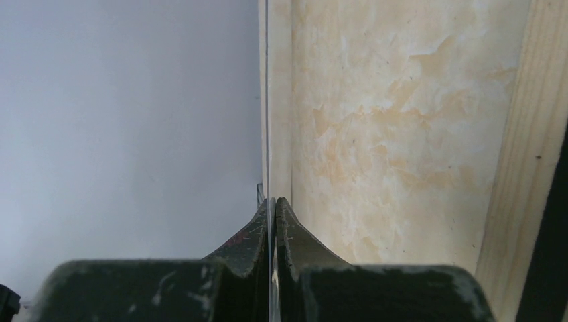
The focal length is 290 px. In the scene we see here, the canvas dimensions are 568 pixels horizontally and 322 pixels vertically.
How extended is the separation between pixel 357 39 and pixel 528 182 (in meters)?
0.139

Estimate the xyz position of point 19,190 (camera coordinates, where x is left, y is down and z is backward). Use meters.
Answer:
(0.536, 0.056, -0.580)

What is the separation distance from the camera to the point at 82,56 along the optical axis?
1.732 feet

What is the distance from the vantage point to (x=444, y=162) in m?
0.131

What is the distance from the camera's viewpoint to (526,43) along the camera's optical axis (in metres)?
0.092

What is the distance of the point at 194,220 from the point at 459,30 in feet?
2.212

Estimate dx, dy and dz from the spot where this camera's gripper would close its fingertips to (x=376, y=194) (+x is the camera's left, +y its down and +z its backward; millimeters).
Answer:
(-65, 0, -42)

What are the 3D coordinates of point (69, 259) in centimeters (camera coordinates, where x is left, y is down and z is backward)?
(49.1, 21.9, -65.3)

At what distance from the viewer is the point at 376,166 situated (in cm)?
18.8

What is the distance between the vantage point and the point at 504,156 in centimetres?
10.3

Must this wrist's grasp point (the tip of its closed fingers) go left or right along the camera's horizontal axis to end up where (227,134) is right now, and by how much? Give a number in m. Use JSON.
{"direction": "left", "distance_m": 0.122}

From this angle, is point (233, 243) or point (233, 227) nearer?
point (233, 243)

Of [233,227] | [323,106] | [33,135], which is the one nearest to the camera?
[323,106]

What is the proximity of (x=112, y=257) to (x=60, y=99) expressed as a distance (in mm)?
369

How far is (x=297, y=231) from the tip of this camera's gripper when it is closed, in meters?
0.052

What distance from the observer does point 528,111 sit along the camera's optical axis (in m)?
0.093

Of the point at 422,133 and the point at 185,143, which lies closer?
the point at 422,133

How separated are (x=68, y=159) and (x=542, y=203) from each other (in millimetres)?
716

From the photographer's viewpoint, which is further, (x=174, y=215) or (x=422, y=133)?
(x=174, y=215)

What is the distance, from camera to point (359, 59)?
0.642 ft

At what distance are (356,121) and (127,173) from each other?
0.569 meters

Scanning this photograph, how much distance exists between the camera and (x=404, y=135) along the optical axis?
15.7 cm

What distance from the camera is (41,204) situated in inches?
23.61

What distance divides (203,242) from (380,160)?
0.633 meters

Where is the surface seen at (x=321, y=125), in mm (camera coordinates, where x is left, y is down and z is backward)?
(-35, -35, -277)

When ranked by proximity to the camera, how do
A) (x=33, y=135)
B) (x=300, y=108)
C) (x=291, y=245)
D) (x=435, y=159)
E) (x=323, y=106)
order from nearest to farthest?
(x=291, y=245) < (x=435, y=159) < (x=323, y=106) < (x=300, y=108) < (x=33, y=135)

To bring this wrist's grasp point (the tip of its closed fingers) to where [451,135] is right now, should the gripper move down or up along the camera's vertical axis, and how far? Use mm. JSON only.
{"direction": "up", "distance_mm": 33}
